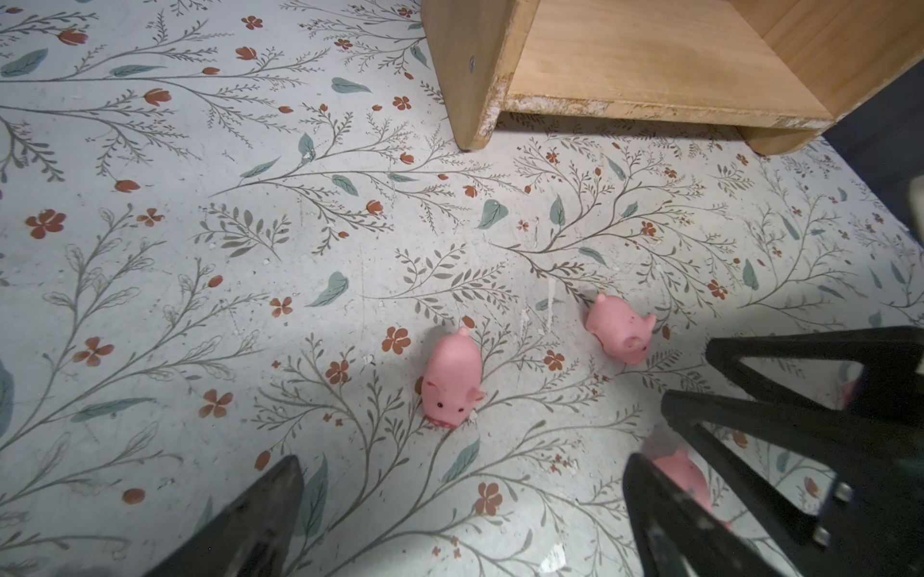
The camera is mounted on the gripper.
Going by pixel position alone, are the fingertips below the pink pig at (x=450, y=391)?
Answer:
yes
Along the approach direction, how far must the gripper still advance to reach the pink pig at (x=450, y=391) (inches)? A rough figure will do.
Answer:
3 in
